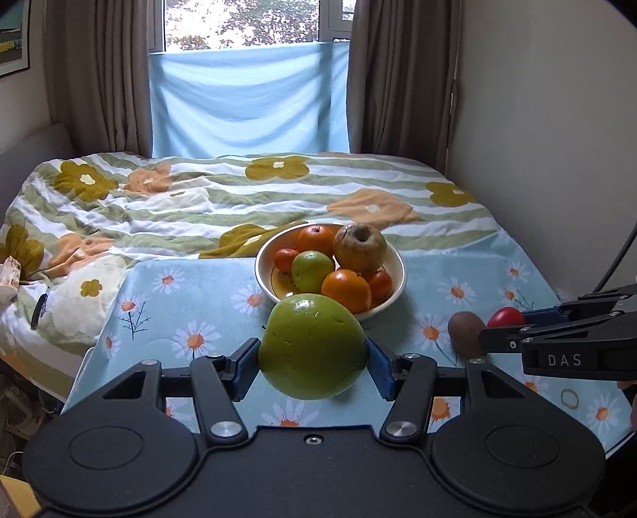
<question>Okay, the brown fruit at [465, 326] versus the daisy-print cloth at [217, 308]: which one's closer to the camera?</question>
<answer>The brown fruit</answer>
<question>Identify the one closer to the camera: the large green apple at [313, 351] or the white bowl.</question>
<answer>The large green apple</answer>
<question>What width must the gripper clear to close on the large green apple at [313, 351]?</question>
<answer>Around 4.8 centimeters</answer>
